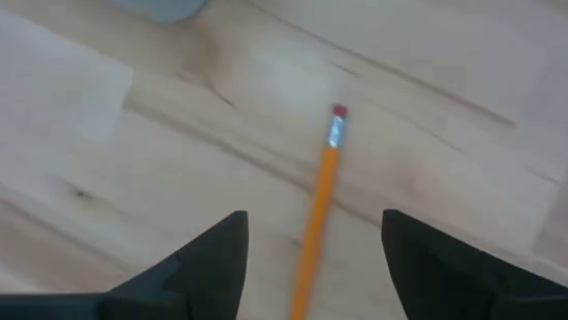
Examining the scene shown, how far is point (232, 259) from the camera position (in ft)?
0.276

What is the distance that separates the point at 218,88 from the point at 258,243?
0.269 feet

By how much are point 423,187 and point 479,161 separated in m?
0.029

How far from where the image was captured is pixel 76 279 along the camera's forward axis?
182 mm

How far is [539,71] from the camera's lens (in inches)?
6.27

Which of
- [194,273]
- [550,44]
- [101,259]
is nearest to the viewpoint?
[194,273]

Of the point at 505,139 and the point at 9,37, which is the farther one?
the point at 9,37

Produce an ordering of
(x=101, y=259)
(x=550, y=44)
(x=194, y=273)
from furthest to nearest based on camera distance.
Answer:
(x=101, y=259)
(x=550, y=44)
(x=194, y=273)

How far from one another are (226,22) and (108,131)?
8.5cm

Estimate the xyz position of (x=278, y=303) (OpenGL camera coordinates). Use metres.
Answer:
(-0.003, -0.073, -0.171)

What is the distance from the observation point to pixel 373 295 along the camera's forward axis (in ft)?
0.545

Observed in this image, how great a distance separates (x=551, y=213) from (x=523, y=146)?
34mm

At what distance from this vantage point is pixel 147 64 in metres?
0.179

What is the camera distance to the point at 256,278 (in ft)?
0.564

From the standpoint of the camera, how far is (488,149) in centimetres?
16.1

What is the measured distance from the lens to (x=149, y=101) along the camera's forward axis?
7.02 inches

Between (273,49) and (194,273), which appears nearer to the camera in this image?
(194,273)

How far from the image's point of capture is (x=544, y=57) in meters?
0.159

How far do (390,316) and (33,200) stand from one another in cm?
20.0

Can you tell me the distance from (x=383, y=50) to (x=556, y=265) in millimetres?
131

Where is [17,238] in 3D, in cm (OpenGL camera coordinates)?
(-14.9, -4.4, -18.6)

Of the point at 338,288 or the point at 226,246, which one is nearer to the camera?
the point at 226,246

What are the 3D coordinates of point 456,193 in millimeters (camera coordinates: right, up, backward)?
(83, -16, -163)
